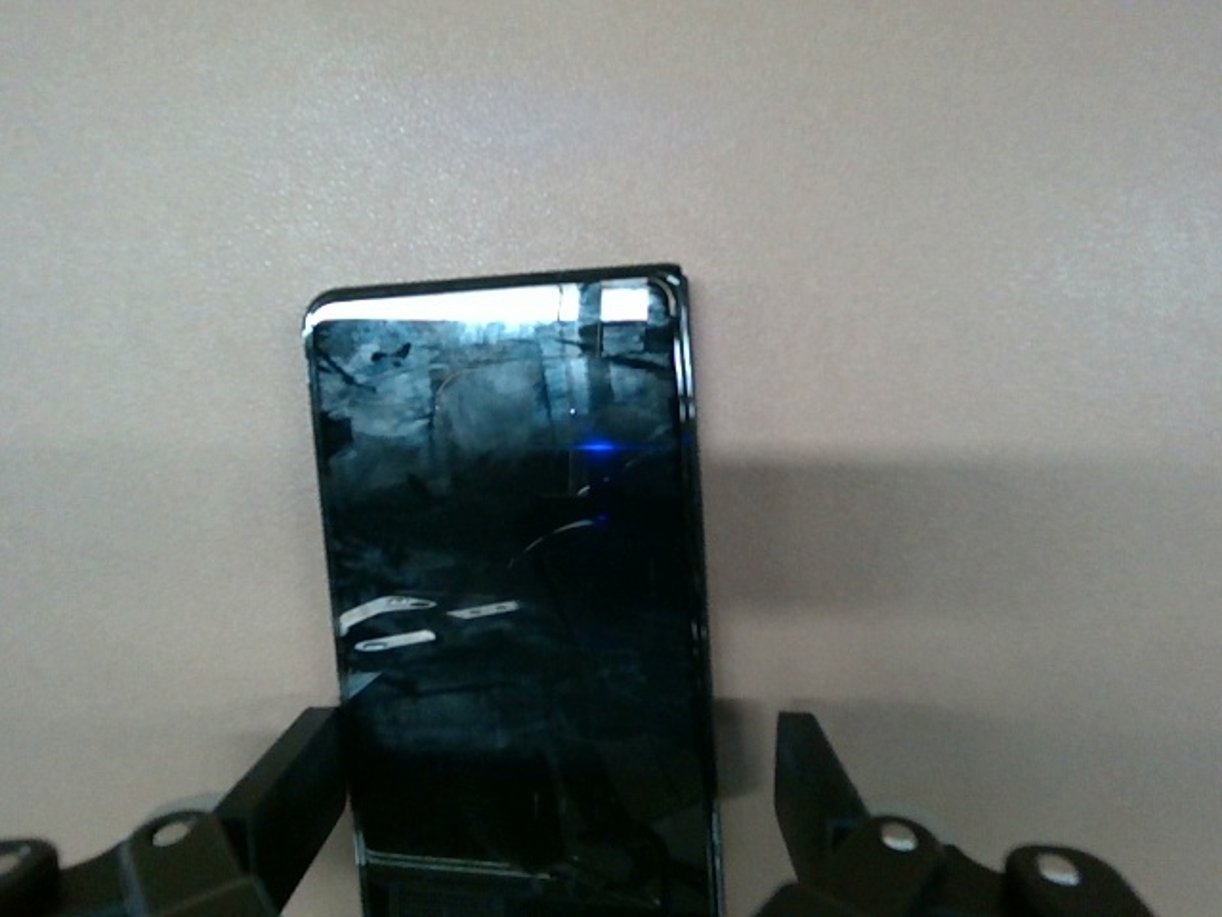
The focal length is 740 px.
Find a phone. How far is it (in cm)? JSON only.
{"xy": [506, 572], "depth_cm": 13.8}
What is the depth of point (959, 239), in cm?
14.6
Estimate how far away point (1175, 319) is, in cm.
14.7
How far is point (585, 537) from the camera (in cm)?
13.7
